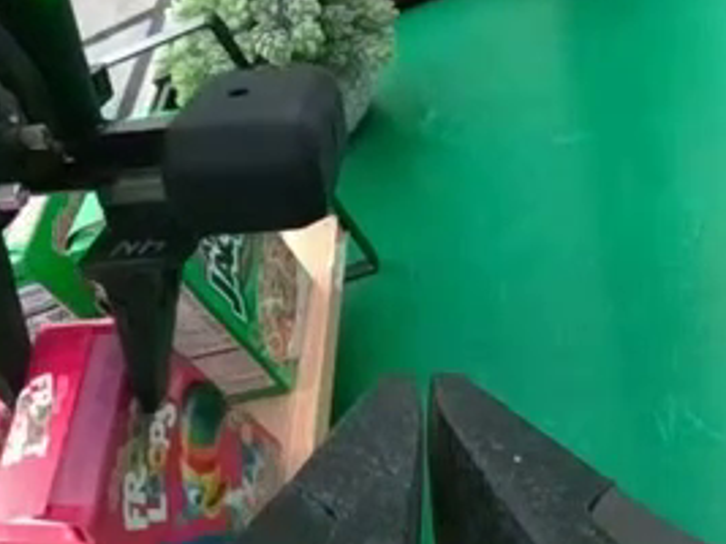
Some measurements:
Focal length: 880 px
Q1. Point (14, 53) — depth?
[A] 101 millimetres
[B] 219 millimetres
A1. B

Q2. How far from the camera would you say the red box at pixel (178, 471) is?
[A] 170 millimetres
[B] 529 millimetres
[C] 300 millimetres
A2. C

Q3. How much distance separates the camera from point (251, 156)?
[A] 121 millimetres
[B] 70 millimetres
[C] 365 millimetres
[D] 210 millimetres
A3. D

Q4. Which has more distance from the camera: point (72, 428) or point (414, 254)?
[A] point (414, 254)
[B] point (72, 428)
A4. A

